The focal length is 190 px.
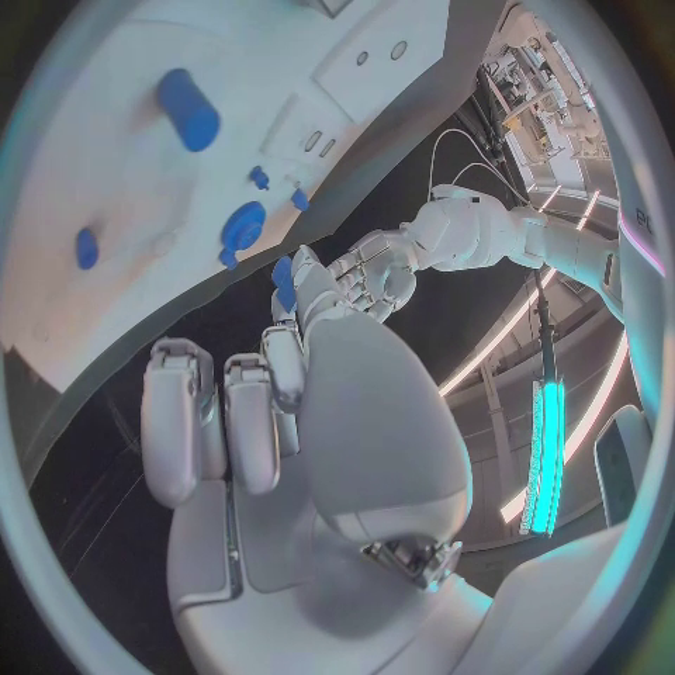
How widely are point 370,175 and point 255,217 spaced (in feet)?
1.329

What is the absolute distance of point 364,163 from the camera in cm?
35.1

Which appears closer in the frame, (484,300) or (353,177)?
(353,177)

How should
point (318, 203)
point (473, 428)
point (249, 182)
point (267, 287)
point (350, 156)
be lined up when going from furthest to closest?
point (473, 428) → point (267, 287) → point (318, 203) → point (350, 156) → point (249, 182)

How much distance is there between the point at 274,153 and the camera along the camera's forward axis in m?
0.143

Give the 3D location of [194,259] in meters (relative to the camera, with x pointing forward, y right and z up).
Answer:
(0.179, -0.158, 0.072)

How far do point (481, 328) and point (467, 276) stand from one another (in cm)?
33.1

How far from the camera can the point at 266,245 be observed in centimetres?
33.8

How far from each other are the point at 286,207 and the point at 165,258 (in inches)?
7.77

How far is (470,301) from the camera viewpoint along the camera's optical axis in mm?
993

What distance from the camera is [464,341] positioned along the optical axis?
3.525ft

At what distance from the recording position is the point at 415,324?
106.0 centimetres

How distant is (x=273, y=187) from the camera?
0.661ft

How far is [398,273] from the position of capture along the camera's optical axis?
0.804 feet

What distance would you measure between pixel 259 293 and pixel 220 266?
72.9 centimetres

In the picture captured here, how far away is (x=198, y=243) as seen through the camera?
0.166 m

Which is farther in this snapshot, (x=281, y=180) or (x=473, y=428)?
(x=473, y=428)

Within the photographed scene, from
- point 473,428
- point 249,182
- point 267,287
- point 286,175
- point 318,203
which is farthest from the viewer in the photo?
point 473,428

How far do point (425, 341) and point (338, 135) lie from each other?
3.574 ft

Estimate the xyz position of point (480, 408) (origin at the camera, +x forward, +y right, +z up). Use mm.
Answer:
(2324, 2292, -880)

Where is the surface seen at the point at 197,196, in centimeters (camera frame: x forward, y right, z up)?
(11.7, -11.1, 9.4)

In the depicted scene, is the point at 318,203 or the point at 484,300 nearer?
the point at 318,203

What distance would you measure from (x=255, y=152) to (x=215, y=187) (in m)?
0.043
